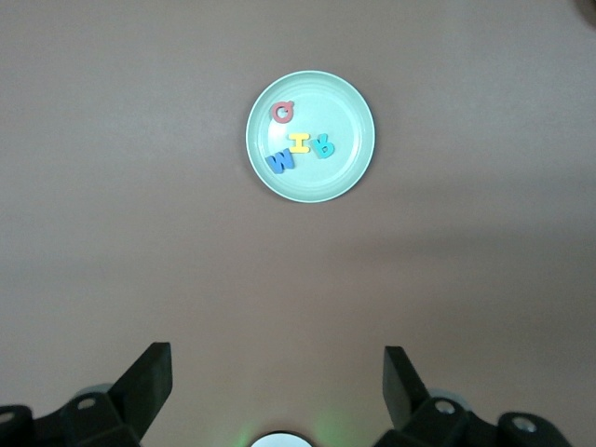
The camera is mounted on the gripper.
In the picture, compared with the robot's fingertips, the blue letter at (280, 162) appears higher.
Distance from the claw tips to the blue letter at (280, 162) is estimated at 17.6 inches.
